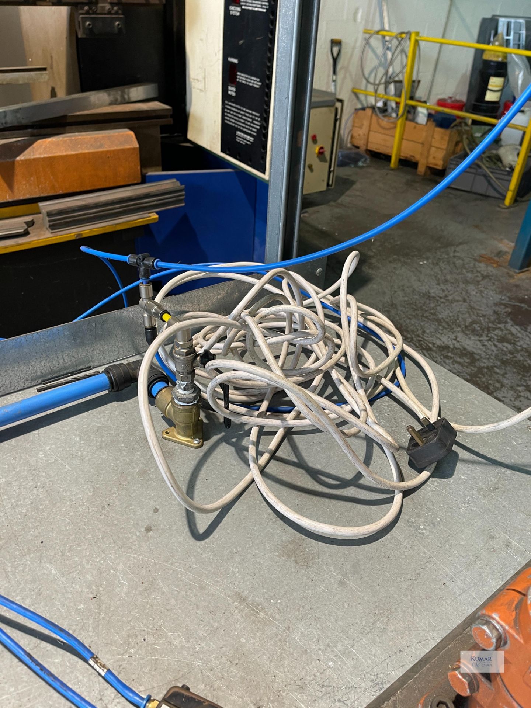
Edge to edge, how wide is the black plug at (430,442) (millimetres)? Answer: 50 mm
